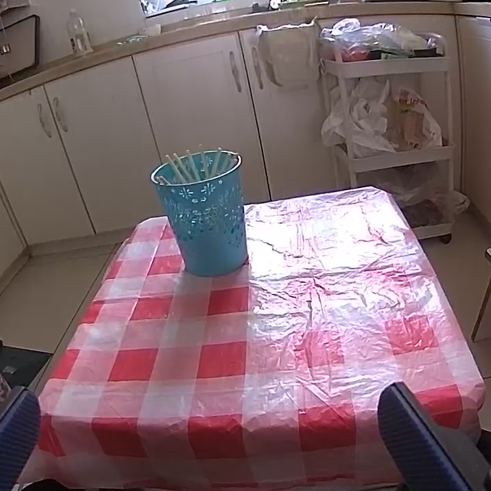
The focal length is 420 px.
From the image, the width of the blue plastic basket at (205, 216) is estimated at 0.108 metres.
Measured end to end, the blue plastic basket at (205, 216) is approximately 0.197 metres.
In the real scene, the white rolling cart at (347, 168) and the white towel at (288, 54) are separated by 0.384 metres, point to point.
